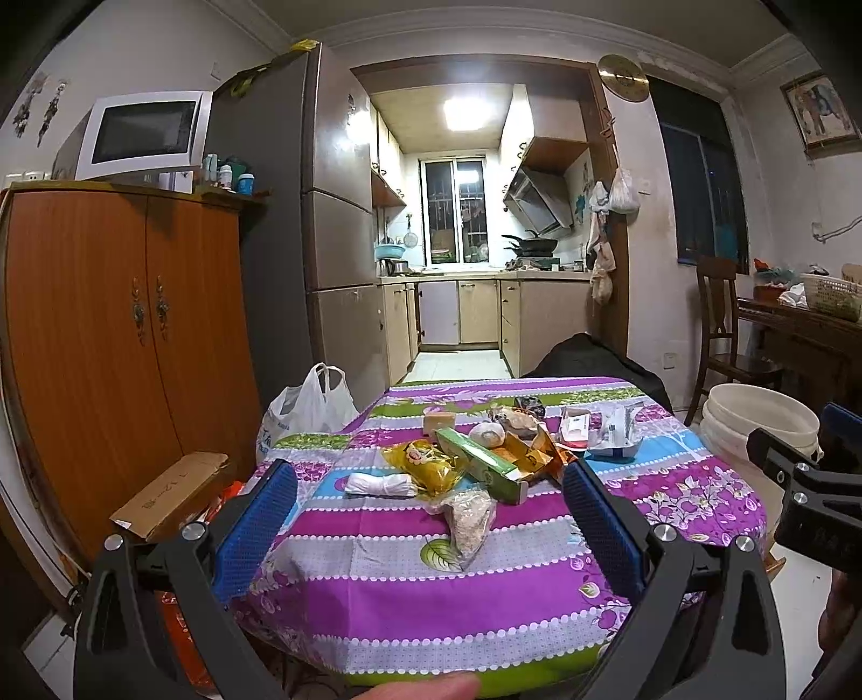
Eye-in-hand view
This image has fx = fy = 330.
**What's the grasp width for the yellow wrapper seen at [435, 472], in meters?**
about 0.048 meters

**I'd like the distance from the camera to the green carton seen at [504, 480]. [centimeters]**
about 35.9 centimeters

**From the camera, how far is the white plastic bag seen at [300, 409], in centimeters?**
about 84.3 centimeters

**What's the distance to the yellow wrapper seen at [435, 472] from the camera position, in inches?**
about 14.9 inches

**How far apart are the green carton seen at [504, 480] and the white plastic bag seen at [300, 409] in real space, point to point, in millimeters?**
about 650 millimeters

